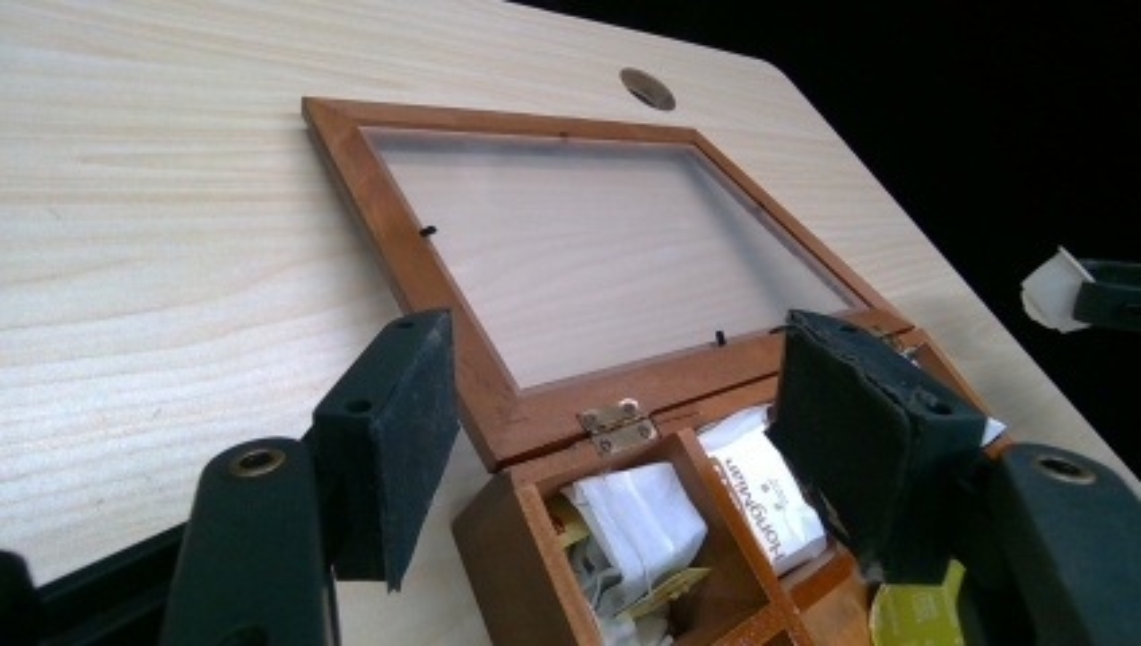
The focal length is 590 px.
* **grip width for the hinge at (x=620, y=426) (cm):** 1.5
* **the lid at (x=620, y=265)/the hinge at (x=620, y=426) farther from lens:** lid
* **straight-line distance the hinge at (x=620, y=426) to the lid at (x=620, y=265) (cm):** 14.3
